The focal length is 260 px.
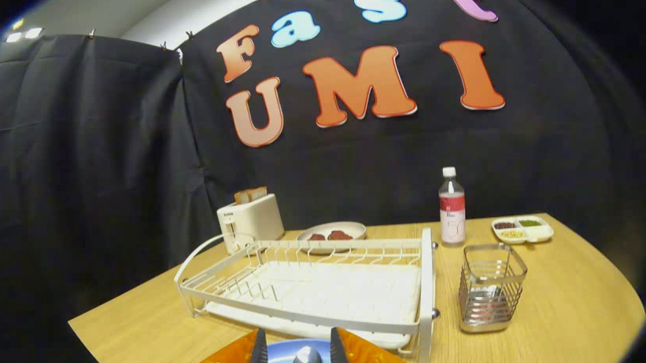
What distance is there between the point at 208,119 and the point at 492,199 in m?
1.170

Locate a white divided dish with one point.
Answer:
[522, 229]

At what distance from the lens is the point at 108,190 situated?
73.6cm

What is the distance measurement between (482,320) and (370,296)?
200 millimetres

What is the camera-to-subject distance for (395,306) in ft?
1.090

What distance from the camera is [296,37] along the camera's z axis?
86.6cm

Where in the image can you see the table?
(570, 325)

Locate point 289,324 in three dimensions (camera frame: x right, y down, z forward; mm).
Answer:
(-42, 219, 292)

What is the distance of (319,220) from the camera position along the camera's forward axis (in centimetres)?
92.3

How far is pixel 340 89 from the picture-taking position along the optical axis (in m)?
0.838

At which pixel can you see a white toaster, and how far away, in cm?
[249,219], 64.4 cm

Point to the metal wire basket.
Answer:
(492, 287)

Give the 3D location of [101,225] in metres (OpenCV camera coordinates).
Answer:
(-0.819, 0.141, 0.684)

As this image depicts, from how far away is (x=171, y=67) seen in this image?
105.0cm

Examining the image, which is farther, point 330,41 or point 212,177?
point 212,177

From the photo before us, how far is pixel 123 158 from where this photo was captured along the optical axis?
810 millimetres

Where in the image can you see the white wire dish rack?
[317, 287]

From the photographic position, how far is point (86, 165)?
2.173 feet

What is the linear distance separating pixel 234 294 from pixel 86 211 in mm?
731

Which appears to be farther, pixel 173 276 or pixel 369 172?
pixel 369 172

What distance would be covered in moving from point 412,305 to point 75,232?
1.050 metres

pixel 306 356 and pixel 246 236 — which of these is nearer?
pixel 306 356

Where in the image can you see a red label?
[453, 206]
